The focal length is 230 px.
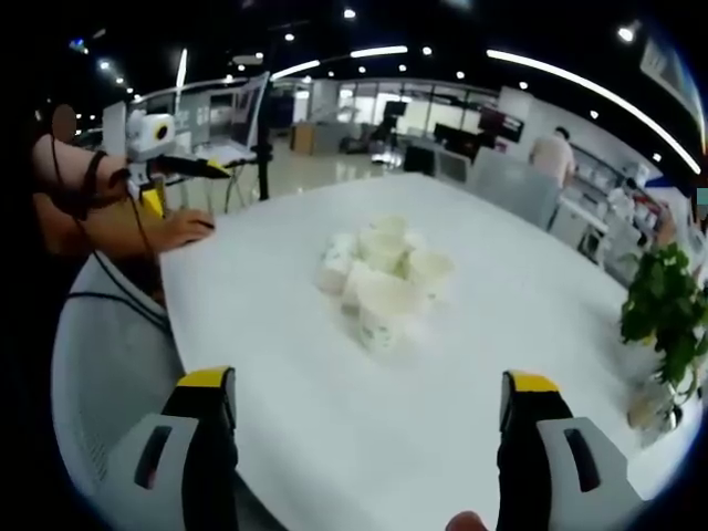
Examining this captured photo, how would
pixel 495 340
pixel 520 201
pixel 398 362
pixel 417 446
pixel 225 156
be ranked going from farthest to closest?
pixel 520 201 > pixel 225 156 > pixel 495 340 > pixel 398 362 > pixel 417 446

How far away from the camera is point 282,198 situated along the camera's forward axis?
0.688 m

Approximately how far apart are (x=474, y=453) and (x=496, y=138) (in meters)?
3.093

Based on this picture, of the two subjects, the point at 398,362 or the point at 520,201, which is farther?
the point at 520,201

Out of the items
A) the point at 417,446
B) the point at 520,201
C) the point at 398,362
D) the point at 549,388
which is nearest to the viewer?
the point at 549,388

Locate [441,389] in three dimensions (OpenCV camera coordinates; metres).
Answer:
(0.098, 0.153, 0.258)

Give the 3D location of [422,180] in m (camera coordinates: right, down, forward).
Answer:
(0.281, -0.431, 1.067)

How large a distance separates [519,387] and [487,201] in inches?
43.63

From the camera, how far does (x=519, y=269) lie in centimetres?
52.2

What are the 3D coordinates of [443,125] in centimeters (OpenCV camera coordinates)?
(163.1, -298.4, 402.8)

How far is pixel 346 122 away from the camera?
4.791m

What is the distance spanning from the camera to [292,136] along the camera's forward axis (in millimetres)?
4510

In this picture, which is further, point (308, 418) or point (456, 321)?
point (456, 321)

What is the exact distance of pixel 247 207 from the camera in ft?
2.019

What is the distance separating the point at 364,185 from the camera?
2.869 ft

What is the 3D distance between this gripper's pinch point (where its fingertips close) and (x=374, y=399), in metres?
0.150

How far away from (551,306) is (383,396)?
446 millimetres

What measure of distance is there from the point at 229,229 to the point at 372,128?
526.4 cm

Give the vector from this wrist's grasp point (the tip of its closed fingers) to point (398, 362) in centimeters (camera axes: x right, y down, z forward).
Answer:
(3.4, 6.7, 16.1)

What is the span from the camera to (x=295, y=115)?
181.92 inches

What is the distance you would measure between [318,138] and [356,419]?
17.031ft

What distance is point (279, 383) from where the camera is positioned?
0.794 feet

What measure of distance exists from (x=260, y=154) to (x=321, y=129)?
4502 mm

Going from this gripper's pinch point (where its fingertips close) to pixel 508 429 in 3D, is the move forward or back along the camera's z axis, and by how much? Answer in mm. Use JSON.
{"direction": "back", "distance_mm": 68}

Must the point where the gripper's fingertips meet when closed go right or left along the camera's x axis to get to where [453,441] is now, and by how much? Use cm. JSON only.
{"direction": "right", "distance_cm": 9.0}

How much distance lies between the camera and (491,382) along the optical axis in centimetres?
26.7

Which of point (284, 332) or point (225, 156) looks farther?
point (225, 156)
